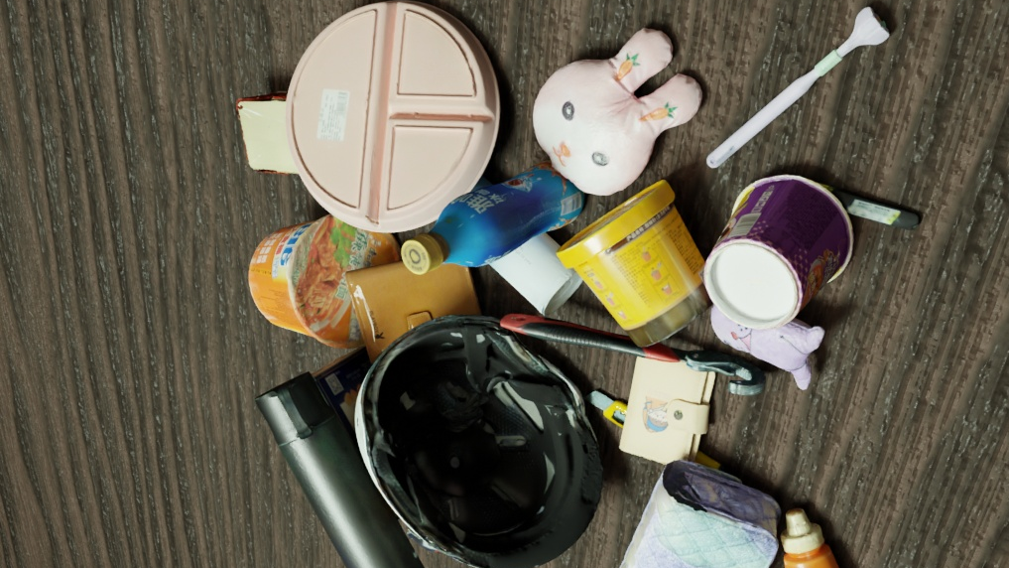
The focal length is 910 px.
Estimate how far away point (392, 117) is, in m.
0.874
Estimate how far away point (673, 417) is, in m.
0.907
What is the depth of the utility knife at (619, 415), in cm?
95.6
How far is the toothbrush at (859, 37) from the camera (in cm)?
74.8
